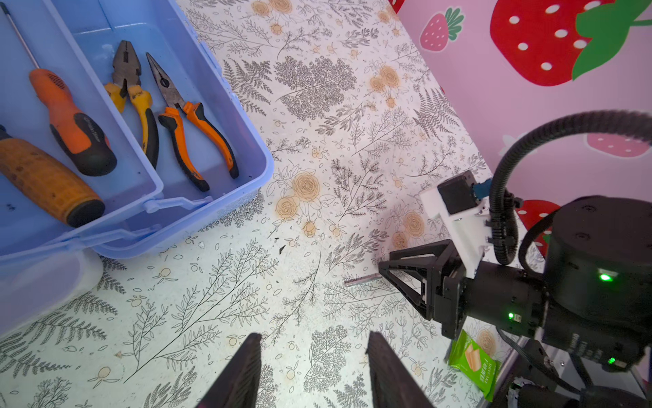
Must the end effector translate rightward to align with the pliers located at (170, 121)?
nope
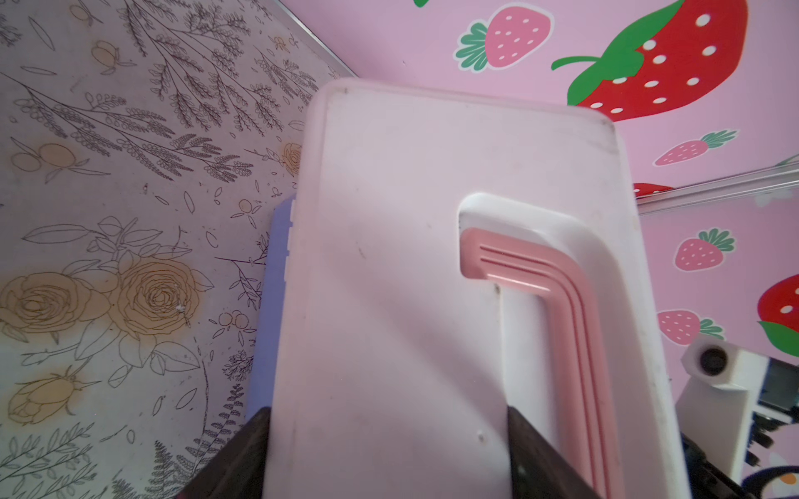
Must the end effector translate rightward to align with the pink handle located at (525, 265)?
yep
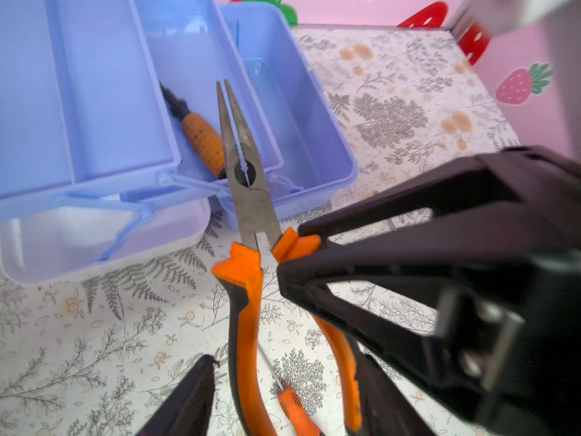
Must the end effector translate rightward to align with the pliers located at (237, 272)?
nope
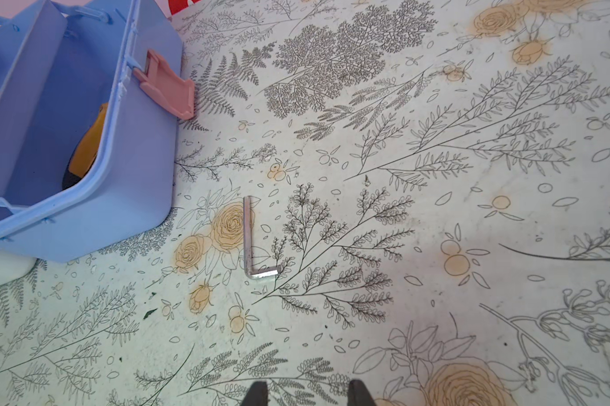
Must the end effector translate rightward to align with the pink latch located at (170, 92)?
nope
